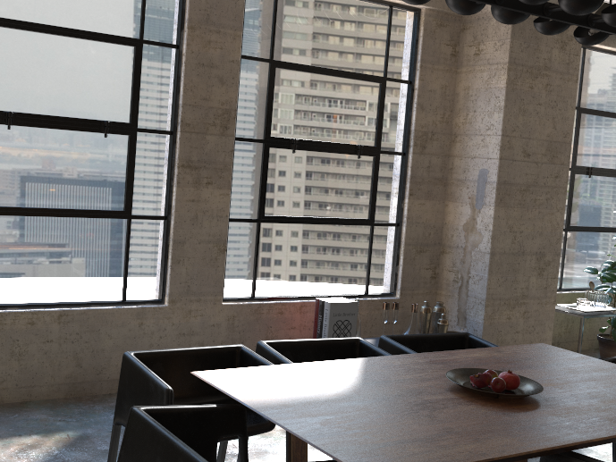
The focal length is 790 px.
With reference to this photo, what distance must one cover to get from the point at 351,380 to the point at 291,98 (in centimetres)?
312

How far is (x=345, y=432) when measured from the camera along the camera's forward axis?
9.76 feet

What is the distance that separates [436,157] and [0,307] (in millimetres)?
3935

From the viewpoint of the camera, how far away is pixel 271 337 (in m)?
6.35

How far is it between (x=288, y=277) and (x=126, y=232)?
147 cm

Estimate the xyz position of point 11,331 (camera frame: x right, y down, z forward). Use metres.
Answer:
(-1.96, 0.66, 5.15)

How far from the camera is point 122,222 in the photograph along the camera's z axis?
18.3 ft

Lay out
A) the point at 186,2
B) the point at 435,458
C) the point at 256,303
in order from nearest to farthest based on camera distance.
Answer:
the point at 435,458
the point at 186,2
the point at 256,303

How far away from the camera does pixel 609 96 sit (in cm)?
854

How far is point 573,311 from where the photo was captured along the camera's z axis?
756 cm

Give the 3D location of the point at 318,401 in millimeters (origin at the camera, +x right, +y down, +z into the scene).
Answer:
(43, 710, 3331)

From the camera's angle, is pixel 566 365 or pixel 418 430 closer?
pixel 418 430

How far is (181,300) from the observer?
19.2 ft

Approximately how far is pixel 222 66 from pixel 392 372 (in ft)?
9.43

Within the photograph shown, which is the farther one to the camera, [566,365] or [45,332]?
[45,332]

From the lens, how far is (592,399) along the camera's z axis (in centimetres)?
378

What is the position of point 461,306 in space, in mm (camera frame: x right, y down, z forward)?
(1343, 665, 7089)

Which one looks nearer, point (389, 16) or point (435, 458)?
point (435, 458)

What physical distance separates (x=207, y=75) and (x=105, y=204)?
121 cm

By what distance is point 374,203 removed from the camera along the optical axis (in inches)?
271

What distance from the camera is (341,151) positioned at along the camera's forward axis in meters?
6.61

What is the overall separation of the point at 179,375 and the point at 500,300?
3.71m

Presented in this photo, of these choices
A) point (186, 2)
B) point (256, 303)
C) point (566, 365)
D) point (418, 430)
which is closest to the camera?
point (418, 430)
